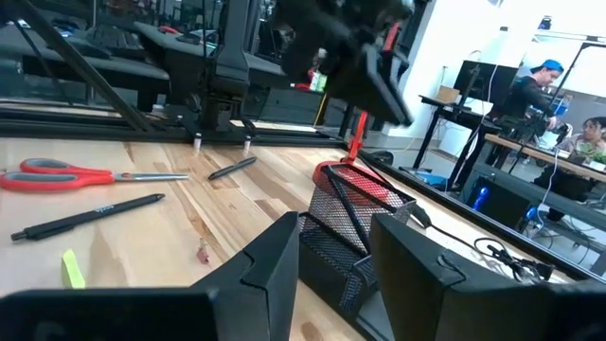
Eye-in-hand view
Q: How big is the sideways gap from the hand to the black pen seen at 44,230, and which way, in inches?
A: 9.8 in to the left, approximately.
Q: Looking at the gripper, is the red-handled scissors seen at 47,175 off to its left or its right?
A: Looks like left.
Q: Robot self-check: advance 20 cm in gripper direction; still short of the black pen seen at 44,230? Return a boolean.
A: false
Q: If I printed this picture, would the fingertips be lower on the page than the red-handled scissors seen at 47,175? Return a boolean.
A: True.
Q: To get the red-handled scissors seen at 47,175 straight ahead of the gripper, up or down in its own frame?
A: Move the gripper down.
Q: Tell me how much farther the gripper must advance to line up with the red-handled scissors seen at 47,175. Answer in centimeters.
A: 22.5 cm or so.
